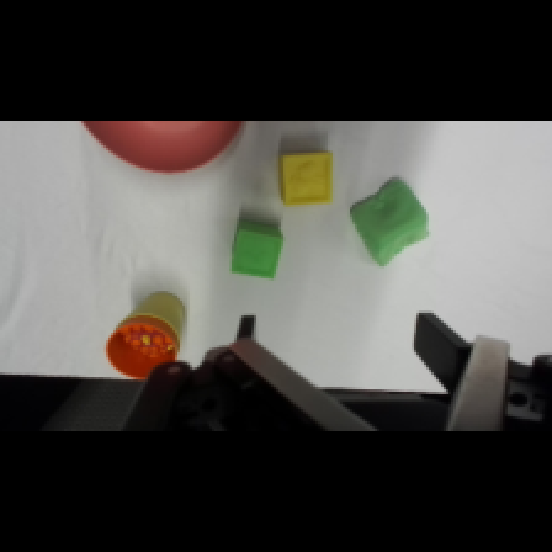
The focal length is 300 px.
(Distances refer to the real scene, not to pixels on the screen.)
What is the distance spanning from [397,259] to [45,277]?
49.6cm

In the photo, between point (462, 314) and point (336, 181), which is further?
point (462, 314)

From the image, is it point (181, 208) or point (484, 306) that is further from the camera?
point (484, 306)

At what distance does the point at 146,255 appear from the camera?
0.407m

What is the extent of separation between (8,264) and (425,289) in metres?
0.590

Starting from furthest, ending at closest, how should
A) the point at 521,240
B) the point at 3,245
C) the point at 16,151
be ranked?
the point at 521,240 → the point at 3,245 → the point at 16,151

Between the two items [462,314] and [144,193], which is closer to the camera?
[144,193]

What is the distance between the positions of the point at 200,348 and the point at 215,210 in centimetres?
22.0

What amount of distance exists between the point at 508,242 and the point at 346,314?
10.19 inches

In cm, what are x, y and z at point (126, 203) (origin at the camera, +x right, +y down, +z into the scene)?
(-19.1, -9.8, 38.0)

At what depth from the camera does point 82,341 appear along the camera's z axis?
451 millimetres

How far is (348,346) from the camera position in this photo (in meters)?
0.491

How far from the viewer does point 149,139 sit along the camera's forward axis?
34.2cm

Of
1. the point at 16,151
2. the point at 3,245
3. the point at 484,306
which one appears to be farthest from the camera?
the point at 484,306

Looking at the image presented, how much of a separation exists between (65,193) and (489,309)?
0.636 meters

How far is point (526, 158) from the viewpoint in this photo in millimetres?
394

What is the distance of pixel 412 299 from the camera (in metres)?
0.465

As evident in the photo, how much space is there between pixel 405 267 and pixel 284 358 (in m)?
0.237

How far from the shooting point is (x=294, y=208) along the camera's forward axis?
0.397 meters

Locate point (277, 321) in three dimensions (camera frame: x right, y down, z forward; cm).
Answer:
(0.0, 6.5, 46.3)

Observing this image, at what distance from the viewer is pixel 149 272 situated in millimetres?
418

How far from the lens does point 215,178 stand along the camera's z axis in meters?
0.376

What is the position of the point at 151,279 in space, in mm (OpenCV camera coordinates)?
(-178, 0, 422)
